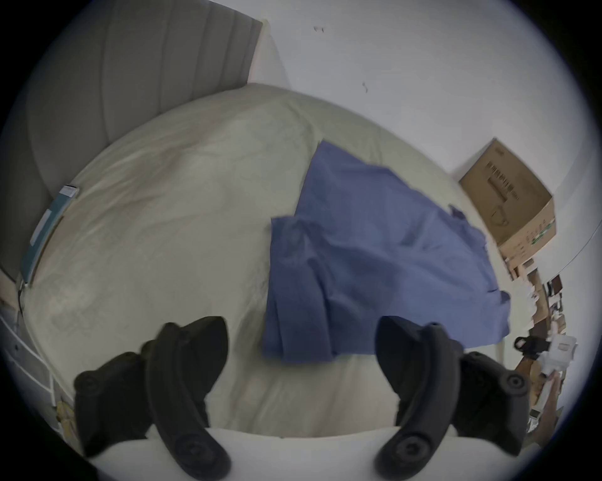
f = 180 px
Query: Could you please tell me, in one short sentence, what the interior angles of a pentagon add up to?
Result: The interior angles of a pentagon add up to 540 degrees.
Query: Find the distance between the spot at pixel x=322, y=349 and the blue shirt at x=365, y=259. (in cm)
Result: 10.7
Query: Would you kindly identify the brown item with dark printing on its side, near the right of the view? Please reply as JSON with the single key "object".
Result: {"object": "cardboard box"}
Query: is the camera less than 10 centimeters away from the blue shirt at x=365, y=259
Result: Nope.
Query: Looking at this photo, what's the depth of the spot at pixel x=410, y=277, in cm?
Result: 19.9
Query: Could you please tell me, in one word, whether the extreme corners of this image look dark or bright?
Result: Dark
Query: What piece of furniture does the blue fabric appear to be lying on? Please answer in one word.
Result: Bed
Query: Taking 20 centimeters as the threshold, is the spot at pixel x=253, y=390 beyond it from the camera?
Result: Nope.
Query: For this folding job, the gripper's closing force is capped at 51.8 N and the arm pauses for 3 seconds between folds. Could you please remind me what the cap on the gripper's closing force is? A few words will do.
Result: 51.8 N
